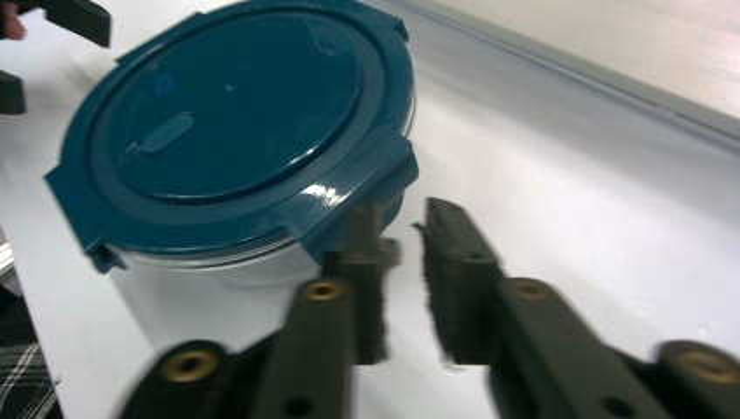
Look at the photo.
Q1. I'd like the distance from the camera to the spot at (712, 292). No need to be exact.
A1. Estimated at 15 cm.

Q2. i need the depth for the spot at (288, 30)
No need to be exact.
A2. Maybe 17 cm.

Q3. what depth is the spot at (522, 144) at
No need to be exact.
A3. Around 21 cm.

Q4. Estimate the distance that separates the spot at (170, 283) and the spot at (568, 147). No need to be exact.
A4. The distance is about 22 cm.

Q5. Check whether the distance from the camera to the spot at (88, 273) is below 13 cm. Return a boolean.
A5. False

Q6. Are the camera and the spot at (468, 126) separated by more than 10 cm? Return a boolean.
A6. True

